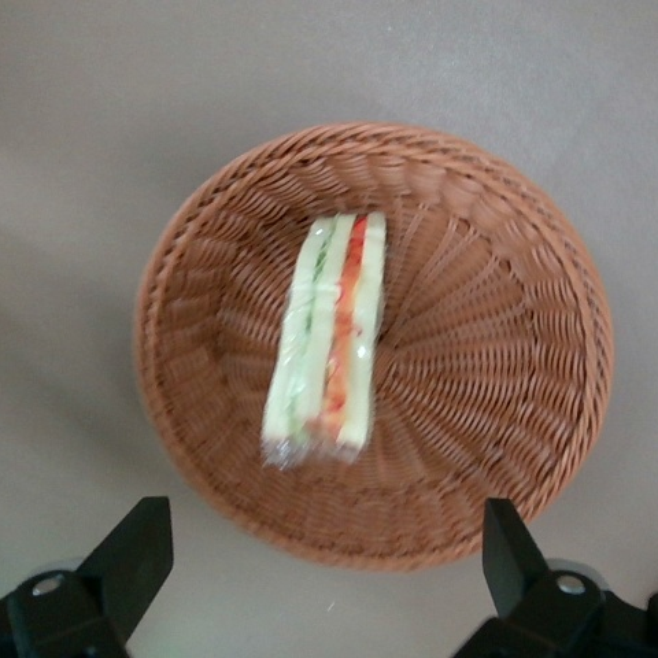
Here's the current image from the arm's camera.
distant one of the sandwich, the basket: The basket
the sandwich measured width: 4.9 centimetres
